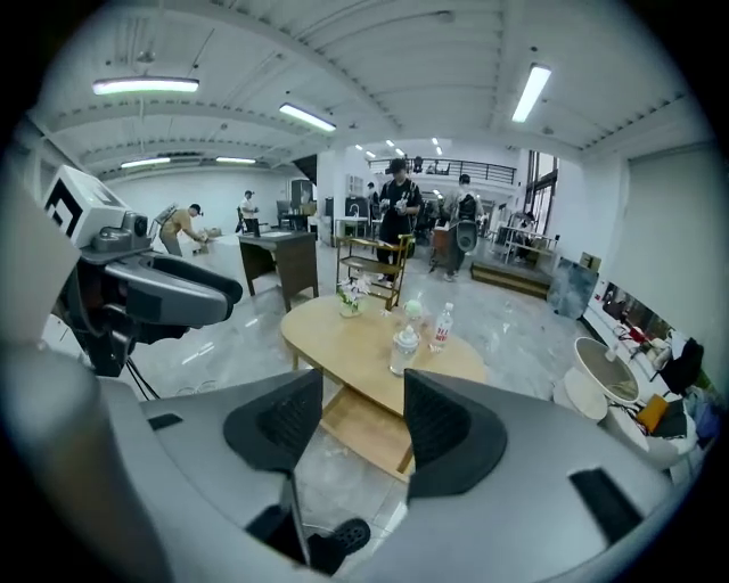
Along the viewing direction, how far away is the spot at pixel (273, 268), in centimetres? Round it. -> 212 cm.
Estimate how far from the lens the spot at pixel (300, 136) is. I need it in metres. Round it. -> 3.02 m.
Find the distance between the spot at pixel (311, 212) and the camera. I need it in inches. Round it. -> 190 in.
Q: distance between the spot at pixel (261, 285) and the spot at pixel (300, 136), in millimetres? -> 3529 mm.
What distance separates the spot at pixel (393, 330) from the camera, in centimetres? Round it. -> 83 cm.
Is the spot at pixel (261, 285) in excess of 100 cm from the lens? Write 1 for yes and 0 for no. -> 1
